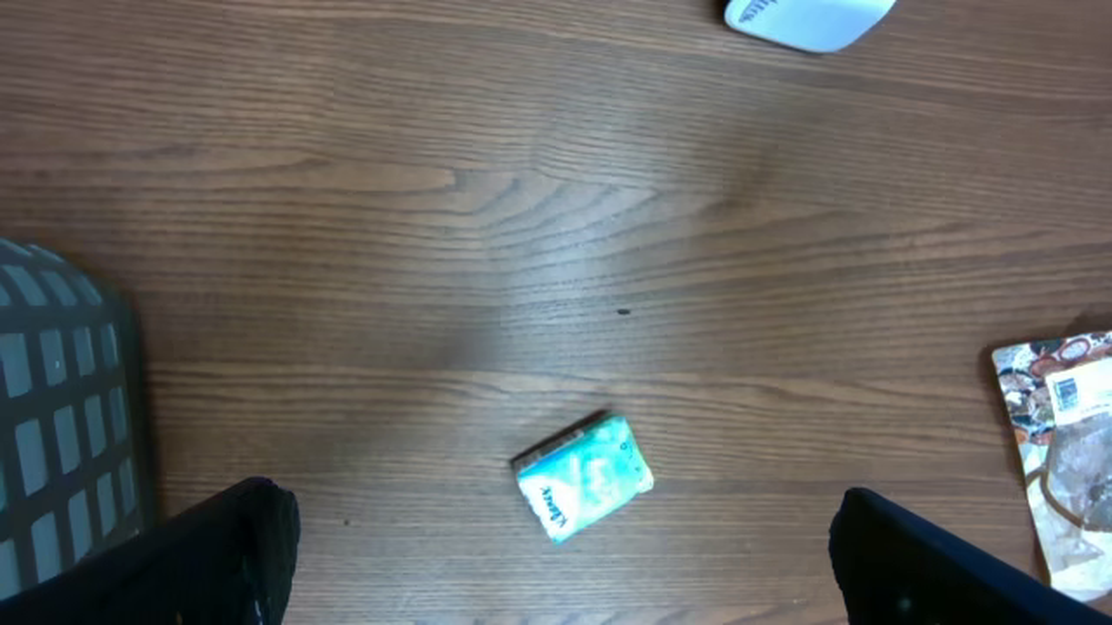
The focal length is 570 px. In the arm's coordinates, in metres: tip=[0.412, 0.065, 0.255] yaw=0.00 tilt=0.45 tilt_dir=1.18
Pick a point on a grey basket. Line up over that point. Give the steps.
Grey basket: at (52, 419)
Spot straight below the gripper: (479, 351)
Offset right in the image ≈ -0.172 m
Offset up in the image ≈ -0.015 m
Image right, in the arm's axes = (cos(yaw), sin(yaw)) = (cos(0.00), sin(0.00)) = (1.000, 0.000)
Image up, in the arm's axes = (-sin(yaw), cos(yaw)) = (0.000, 1.000)
Move = offset right · image right + offset up · image up = -0.172 · (1.000, 0.000) + (-0.015) · (0.000, 1.000) = (-0.172, -0.015) m
Target = tip + move = (0.412, 0.065) + (-0.172, -0.015) = (0.240, 0.050) m
Distance to move = √((-0.172)² + (-0.015)²) = 0.173 m
Lined up already (within 0.02 m)? 0.173 ≥ 0.02, so no
